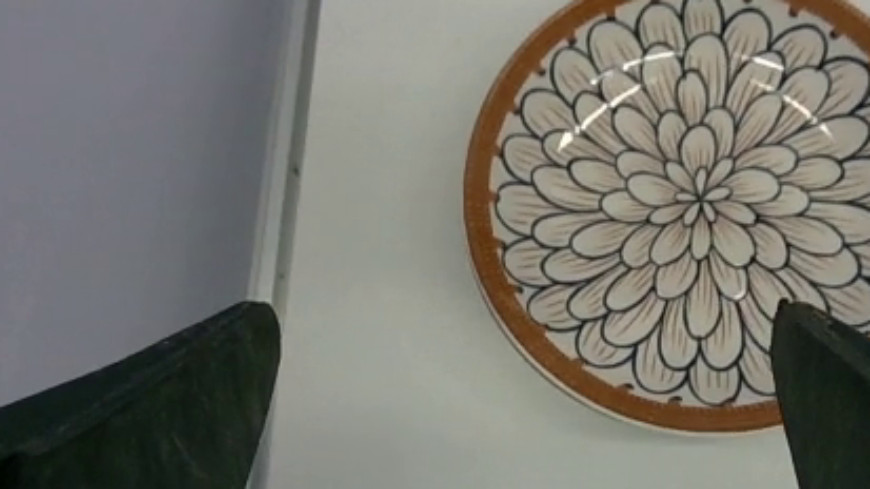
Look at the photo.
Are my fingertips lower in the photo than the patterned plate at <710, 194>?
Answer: Yes
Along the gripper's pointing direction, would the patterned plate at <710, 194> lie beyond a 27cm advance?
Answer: No
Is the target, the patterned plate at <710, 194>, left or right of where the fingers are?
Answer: right
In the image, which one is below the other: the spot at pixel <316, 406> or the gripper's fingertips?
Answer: The spot at pixel <316, 406>
